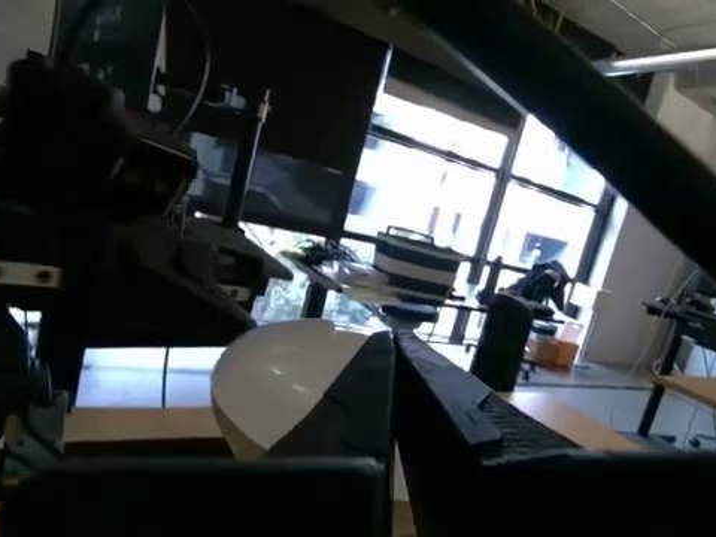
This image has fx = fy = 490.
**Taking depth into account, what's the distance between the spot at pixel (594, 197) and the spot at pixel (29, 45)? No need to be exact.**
449 cm.

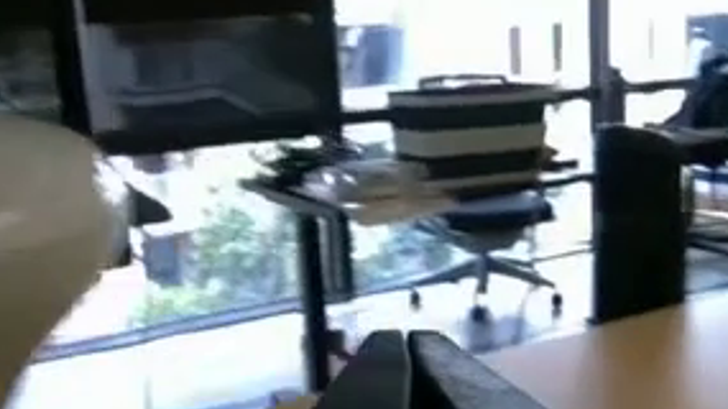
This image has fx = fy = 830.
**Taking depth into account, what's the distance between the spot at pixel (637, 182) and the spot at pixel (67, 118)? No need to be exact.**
83 cm.

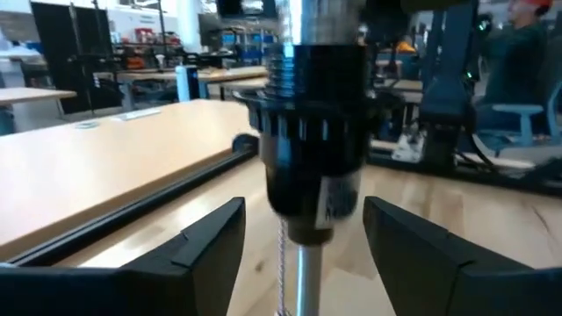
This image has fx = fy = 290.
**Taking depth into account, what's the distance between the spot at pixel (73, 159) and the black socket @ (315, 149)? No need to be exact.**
80 cm.

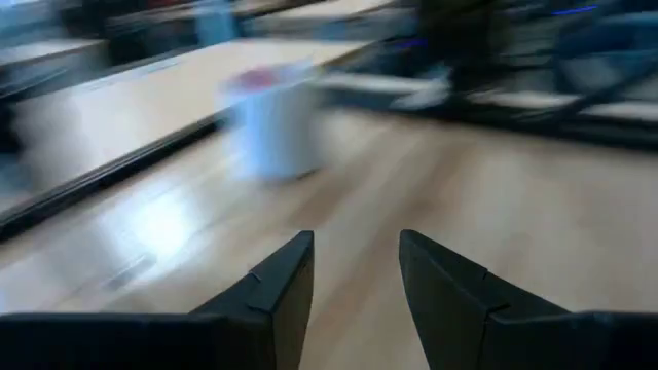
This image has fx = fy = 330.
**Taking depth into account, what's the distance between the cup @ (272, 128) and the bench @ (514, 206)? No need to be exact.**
28 cm.

